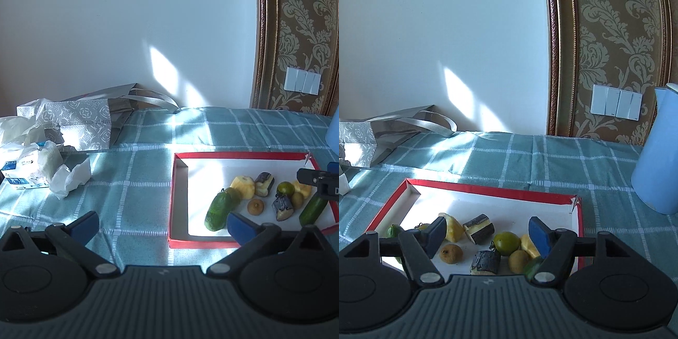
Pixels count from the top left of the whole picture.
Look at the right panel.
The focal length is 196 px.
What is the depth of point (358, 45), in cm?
57.0
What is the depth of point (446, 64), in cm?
59.1
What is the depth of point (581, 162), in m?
0.411
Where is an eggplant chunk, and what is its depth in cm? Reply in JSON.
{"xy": [479, 229], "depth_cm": 26.1}
